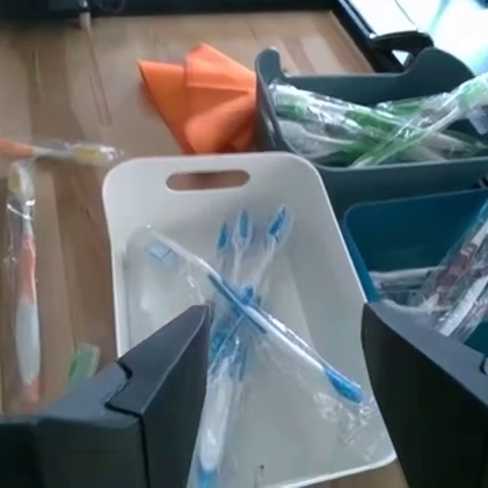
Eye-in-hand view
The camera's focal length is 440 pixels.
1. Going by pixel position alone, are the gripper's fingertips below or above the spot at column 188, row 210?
Below
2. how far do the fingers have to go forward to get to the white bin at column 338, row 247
Roughly 15 cm
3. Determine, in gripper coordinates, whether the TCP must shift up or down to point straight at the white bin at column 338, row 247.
Down
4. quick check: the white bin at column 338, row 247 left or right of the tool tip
Right
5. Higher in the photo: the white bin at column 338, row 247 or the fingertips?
The white bin at column 338, row 247
